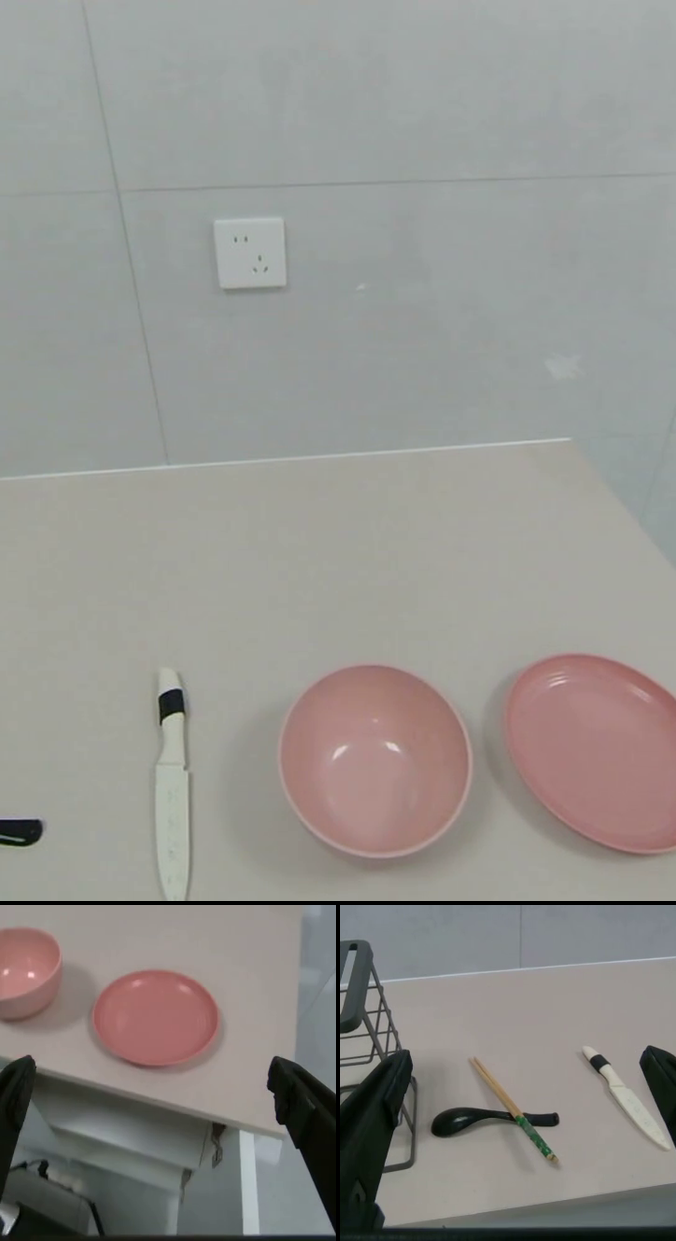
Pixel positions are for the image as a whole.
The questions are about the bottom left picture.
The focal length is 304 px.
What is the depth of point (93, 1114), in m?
0.751
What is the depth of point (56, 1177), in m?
1.093
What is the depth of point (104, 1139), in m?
0.724
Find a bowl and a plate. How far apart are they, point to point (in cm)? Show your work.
Bowl: at (8, 968), depth ≈ 45.9 cm
Plate: at (154, 1016), depth ≈ 43.7 cm
Gap in the image plane ≈ 23.4 cm
Depth gap = 45.9 − 43.7 = 2.2 cm
Distance = √(gap in the image plane² + depth gap²) = √(23.4² + 2.2²) = 23.5 cm
